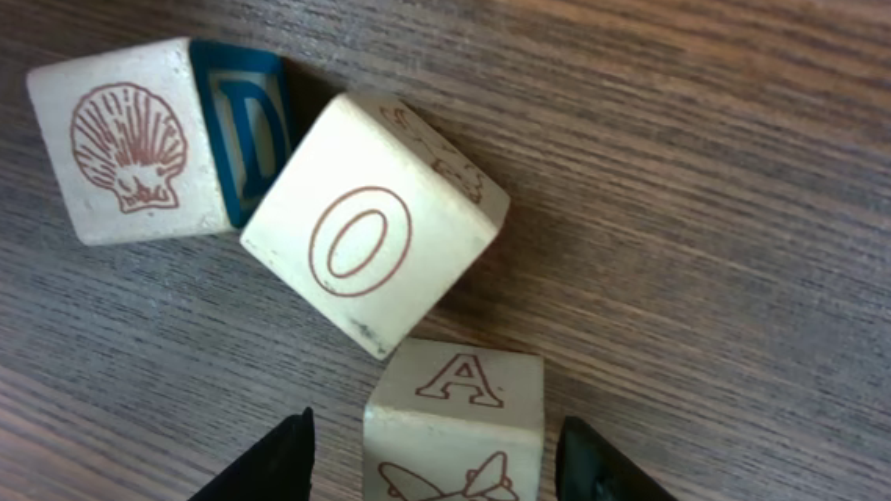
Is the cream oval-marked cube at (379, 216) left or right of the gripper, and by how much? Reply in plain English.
Roughly 8 millimetres left.
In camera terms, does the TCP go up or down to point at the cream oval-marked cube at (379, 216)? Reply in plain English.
Up, toward the cream oval-marked cube at (379, 216).
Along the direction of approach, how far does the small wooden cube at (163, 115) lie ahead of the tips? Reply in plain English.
7 millimetres or so.
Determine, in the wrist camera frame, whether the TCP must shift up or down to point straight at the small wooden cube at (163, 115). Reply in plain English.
Head up to aim at the small wooden cube at (163, 115).
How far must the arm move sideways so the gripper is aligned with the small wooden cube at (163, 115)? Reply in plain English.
41 millimetres left or so.
